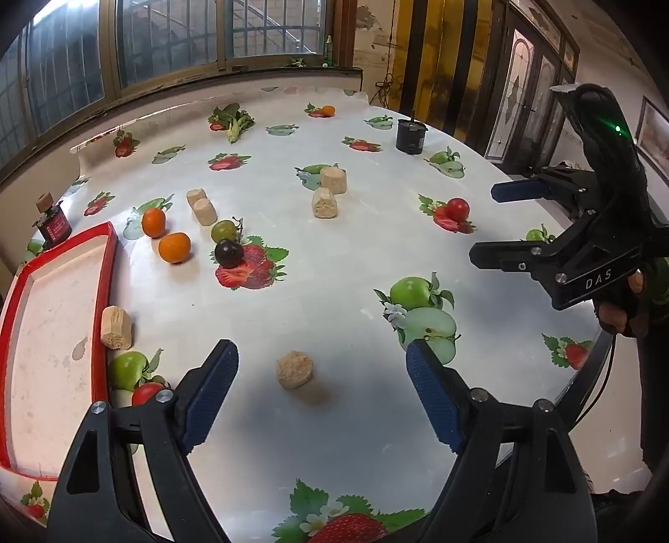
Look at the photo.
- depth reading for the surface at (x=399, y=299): 8.9 in.
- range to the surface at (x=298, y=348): 7.5 in.
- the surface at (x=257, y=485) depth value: 4.8 in.
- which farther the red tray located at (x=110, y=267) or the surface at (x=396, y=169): The surface at (x=396, y=169).
